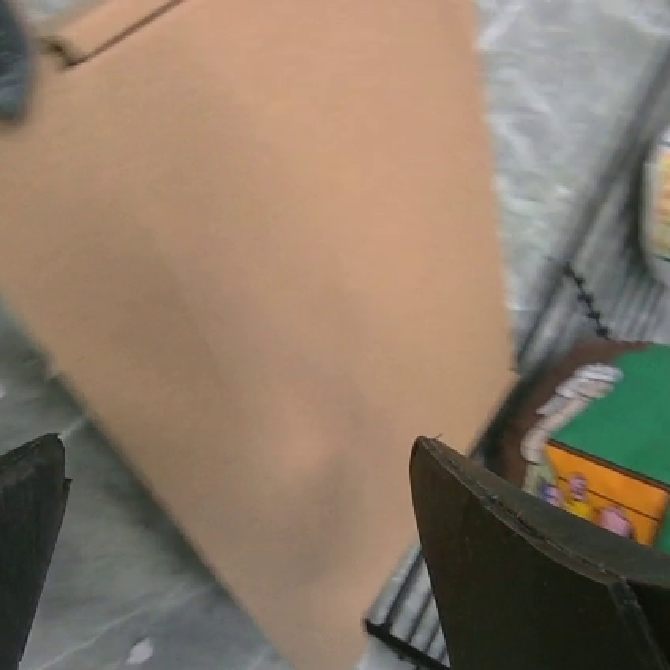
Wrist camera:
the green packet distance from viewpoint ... 0.256 m
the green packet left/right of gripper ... right
